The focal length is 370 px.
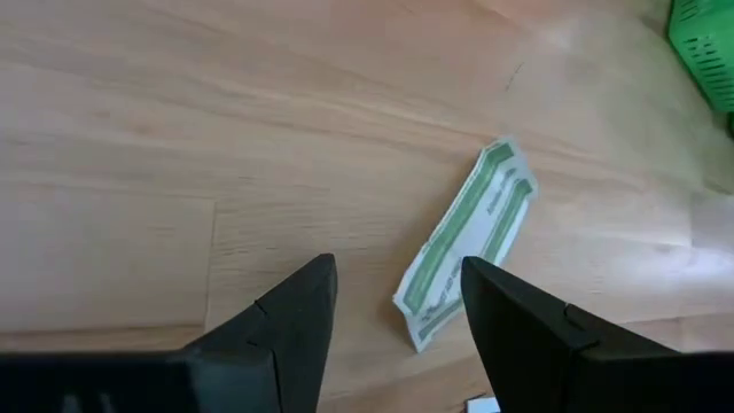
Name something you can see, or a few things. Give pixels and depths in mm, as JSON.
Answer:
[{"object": "single green-striped strip", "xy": [469, 240], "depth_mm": 136}]

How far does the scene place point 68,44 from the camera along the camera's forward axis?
77 millimetres

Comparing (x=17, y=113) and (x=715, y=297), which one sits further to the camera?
(x=715, y=297)

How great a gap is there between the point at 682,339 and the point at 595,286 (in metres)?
0.11

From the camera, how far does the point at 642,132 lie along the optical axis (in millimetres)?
210

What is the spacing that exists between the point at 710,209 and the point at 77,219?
353 mm

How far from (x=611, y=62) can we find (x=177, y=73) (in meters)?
0.21

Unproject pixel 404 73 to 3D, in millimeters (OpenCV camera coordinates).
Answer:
(12, -45, 123)

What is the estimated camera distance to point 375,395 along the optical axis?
0.11 m

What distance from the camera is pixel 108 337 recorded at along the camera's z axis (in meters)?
0.08

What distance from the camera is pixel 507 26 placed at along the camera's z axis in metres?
0.15

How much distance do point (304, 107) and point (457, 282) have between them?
0.258 feet

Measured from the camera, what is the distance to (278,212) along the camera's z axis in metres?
0.10

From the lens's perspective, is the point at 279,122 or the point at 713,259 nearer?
the point at 279,122

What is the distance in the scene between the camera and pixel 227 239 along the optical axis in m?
0.09

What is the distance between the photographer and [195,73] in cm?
9.0

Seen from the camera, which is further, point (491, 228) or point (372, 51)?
point (491, 228)

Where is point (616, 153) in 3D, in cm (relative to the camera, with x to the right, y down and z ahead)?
(13.0, -3.0, 19.4)
